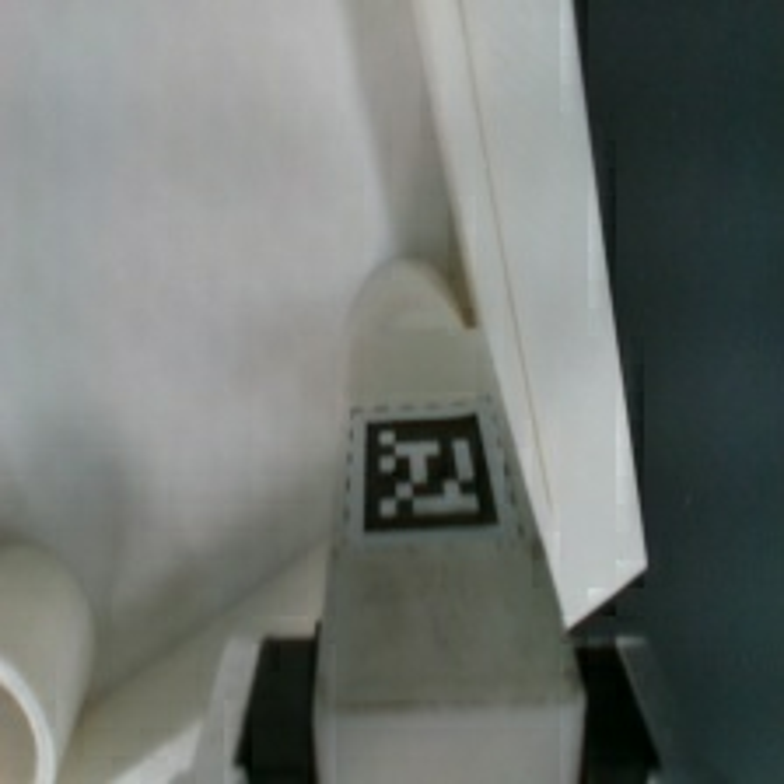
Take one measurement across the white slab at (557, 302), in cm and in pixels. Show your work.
Real size ≈ 3.0 cm
Opposite edges: (476, 314), (607, 296)
Size in pixels = sqrt((607 - 476)^2 + (314 - 296)^2) = 132 px
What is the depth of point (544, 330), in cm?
12.5
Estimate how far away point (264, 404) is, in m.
0.152
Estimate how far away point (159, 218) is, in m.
0.139
